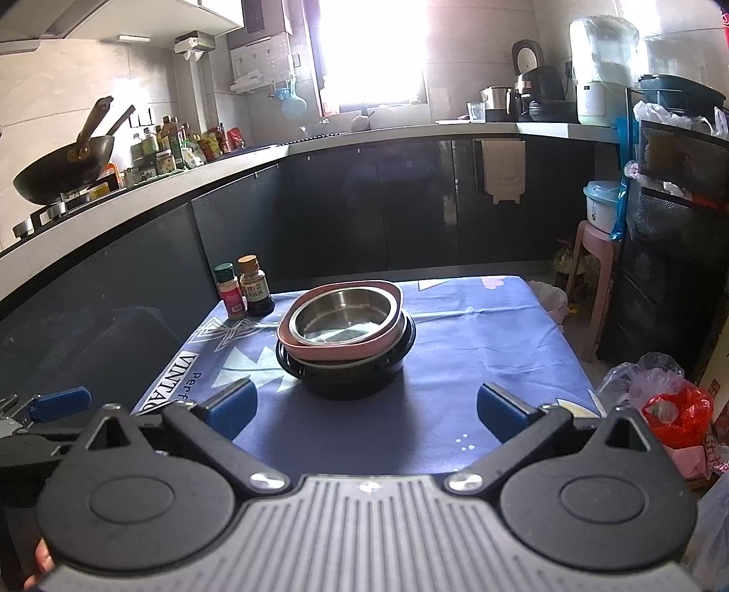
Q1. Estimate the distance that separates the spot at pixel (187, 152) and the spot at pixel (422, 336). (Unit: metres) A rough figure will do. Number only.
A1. 1.3

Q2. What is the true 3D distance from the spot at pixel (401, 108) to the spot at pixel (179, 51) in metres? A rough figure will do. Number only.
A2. 1.3

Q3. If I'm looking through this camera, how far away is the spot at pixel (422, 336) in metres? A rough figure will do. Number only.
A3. 0.5

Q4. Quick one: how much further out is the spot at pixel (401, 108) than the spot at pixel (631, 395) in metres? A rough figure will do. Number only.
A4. 1.1

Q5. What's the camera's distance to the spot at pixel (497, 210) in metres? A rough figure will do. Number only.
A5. 1.4

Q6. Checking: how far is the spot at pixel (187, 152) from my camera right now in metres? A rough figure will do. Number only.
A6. 1.2

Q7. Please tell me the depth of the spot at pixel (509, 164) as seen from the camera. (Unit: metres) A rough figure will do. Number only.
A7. 1.2

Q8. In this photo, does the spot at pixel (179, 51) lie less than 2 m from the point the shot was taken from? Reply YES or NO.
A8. YES

